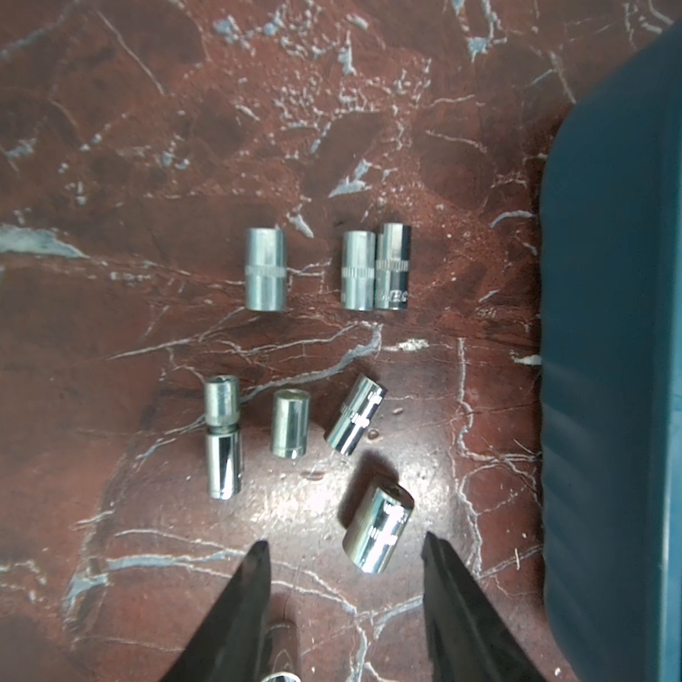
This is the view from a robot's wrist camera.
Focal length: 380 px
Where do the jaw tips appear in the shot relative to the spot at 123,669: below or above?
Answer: In the shot, the jaw tips are above the spot at 123,669.
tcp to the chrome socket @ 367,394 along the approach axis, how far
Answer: Close to 4.5 cm.
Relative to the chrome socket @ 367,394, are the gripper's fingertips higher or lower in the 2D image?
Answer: The gripper's fingertips are lower in the 2D image.
